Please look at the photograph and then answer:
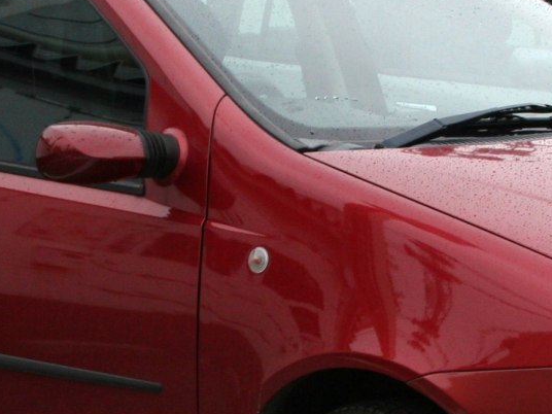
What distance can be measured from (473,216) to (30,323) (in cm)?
108

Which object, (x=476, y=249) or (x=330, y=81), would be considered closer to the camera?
(x=476, y=249)

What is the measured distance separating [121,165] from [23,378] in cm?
60

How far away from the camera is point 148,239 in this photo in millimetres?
3856

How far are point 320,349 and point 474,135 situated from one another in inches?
27.0

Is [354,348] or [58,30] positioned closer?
[354,348]

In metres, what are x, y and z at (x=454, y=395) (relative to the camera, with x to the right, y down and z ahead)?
(0.31, 0.33, 3.31)

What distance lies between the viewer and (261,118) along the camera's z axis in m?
3.83

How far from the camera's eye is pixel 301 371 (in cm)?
355

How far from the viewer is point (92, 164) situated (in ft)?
12.3

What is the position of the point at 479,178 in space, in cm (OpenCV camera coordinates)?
(39, -5, 362)

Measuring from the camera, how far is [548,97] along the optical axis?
4277 millimetres

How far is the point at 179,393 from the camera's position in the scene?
12.5ft

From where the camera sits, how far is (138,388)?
3.88m

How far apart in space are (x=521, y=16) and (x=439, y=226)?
1.33 m

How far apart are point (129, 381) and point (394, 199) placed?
2.37 ft

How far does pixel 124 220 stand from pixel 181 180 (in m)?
0.16

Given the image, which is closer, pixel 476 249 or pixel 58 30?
pixel 476 249

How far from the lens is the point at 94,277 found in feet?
12.9

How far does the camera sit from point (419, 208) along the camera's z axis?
3509mm

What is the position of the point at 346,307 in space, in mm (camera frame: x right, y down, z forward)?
(129, 184, 3503)
